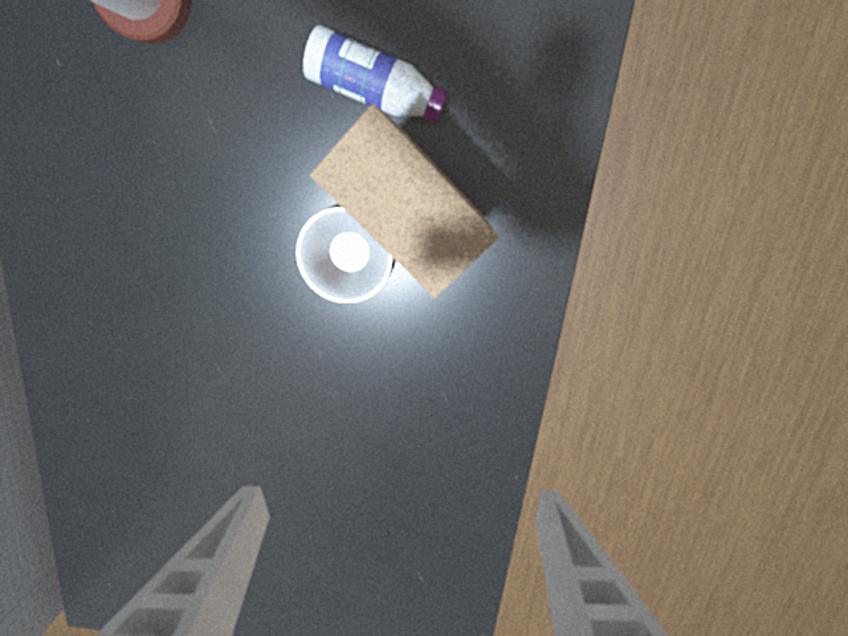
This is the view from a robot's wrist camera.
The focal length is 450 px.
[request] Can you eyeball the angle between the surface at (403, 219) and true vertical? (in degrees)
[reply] 90°.
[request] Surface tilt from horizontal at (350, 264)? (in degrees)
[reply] 2°.
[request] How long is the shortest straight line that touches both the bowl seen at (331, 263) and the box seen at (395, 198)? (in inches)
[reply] 0.7 inches.
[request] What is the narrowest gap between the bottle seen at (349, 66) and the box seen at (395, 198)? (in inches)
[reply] 0.3 inches.
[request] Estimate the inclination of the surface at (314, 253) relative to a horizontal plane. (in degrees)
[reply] 44°.
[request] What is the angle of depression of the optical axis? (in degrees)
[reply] 72°.
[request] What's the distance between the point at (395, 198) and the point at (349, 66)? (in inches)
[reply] 6.8 inches.
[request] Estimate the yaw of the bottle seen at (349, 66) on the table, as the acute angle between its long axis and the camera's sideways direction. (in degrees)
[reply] 22°.
